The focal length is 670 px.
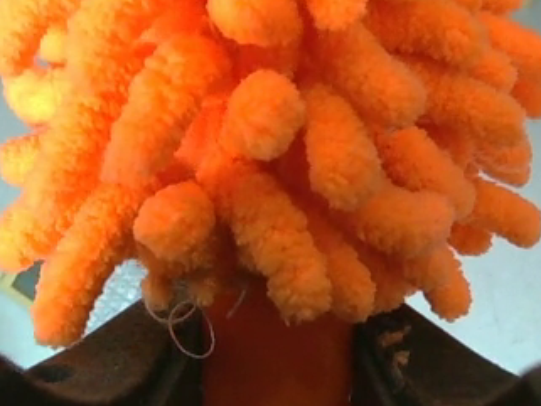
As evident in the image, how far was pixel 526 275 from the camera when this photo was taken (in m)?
0.42

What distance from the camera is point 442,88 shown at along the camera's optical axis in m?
0.10

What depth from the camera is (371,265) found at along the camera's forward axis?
9.9cm

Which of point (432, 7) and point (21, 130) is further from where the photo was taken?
point (21, 130)

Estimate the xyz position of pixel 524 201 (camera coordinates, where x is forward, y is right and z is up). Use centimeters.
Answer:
(11.2, 4.3, 0.0)

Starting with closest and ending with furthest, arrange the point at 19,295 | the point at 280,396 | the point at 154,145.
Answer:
the point at 154,145
the point at 280,396
the point at 19,295

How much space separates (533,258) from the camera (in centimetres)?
41.5

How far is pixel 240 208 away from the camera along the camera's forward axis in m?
0.09

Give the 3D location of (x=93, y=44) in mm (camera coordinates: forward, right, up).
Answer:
(81, -22, 19)

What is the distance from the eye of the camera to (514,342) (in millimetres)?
415

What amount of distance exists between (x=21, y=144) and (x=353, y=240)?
0.162ft

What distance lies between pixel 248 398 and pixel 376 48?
0.06m

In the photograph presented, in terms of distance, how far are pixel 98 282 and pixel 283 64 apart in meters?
0.04

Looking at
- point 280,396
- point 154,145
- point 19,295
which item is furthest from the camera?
point 19,295

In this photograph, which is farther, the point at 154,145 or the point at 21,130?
the point at 21,130

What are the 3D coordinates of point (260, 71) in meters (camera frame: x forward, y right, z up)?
(0.083, -0.001, 0.017)

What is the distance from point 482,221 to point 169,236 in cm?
5.4

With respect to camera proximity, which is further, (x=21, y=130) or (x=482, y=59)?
(x=21, y=130)

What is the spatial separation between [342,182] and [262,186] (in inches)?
0.44

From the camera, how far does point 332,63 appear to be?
8.7 centimetres

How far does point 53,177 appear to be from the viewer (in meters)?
0.09

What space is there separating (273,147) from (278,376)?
3.8 cm

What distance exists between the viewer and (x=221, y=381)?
0.10 m
